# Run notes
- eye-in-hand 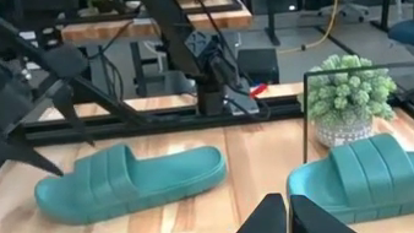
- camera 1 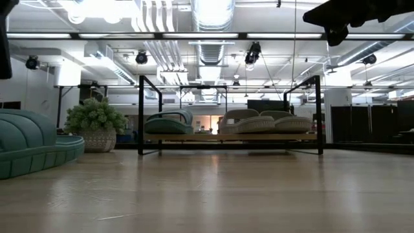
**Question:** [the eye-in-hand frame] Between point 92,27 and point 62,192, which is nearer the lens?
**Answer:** Point 62,192.

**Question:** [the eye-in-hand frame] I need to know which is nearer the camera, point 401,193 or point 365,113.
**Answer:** Point 401,193.

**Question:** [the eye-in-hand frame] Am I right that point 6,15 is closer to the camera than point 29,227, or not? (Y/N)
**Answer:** N.

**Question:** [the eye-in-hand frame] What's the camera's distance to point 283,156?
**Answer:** Approx. 62.0 centimetres.

